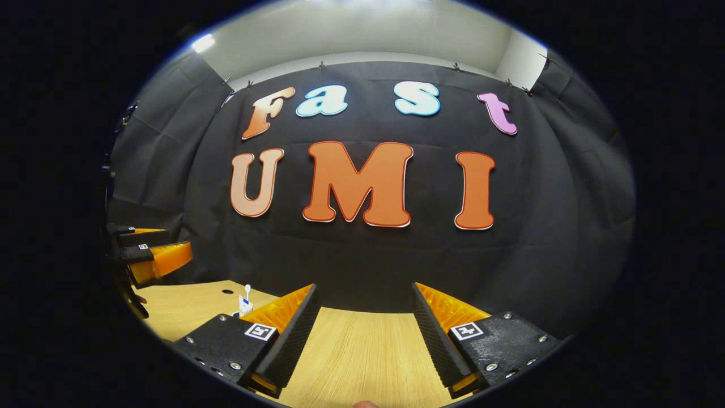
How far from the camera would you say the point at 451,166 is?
502mm

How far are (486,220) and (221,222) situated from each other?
3.319ft

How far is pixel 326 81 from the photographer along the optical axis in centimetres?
57.5

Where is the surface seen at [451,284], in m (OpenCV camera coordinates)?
(0.281, 0.274, 0.489)

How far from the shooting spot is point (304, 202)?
0.557 meters

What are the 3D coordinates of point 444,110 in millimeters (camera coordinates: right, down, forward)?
(288, -402, 510)

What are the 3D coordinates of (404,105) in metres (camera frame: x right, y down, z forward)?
(0.140, -0.417, 0.530)

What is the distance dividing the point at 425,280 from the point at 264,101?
3.492 feet

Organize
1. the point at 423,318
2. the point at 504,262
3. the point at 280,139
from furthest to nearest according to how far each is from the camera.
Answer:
the point at 280,139
the point at 504,262
the point at 423,318

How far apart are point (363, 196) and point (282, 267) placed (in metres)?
0.395

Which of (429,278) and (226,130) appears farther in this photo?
(226,130)

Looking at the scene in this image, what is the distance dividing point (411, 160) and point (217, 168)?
0.785 meters

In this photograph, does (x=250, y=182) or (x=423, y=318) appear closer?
(x=423, y=318)

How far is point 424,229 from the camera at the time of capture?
51.0 centimetres

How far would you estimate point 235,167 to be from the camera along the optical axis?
1.986ft

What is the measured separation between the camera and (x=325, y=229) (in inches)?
21.55

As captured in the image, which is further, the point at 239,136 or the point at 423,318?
the point at 239,136

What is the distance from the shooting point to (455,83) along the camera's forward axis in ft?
1.674

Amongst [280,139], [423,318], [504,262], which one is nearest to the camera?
[423,318]

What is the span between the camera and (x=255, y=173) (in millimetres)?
589

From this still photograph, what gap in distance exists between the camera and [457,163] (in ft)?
1.639

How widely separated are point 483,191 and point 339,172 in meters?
0.459

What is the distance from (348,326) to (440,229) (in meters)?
0.423
